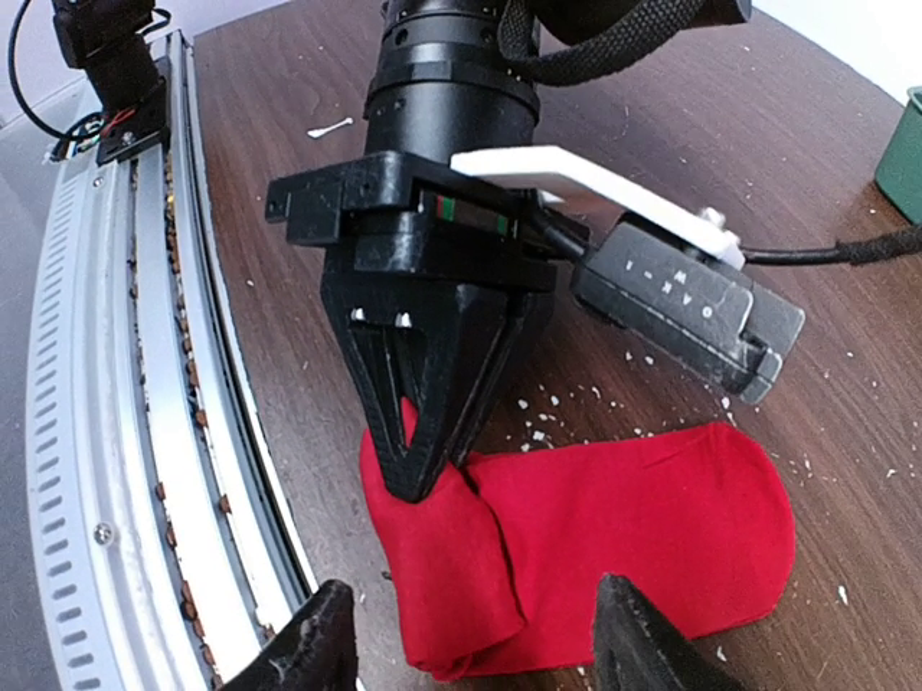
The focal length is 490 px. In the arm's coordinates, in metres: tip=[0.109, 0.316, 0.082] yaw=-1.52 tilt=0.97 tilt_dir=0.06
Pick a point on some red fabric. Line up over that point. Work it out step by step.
Red fabric: at (500, 560)
Going straight down, the gripper lands at: (478, 609)
Gap right in the picture ≈ 0.007 m
Gap up in the picture ≈ 0.016 m
Picture right, in the arm's axes = (cos(yaw), sin(yaw)) = (cos(-1.52), sin(-1.52)) = (0.051, -0.999)
Picture up, in the arm's axes = (-sin(yaw), cos(yaw)) = (0.999, 0.051)
Move = gap right * picture right + gap up * picture up = 0.007 * (0.051, -0.999) + 0.016 * (0.999, 0.051) = (0.016, -0.006) m
Goal = tip + move = (0.109, 0.316) + (0.016, -0.006) = (0.125, 0.310) m
Distance to move = sqrt(0.016^2 + (-0.006)^2) = 0.017 m
Lined up to begin with (within 0.02 m)? 0.017 < 0.02, so yes
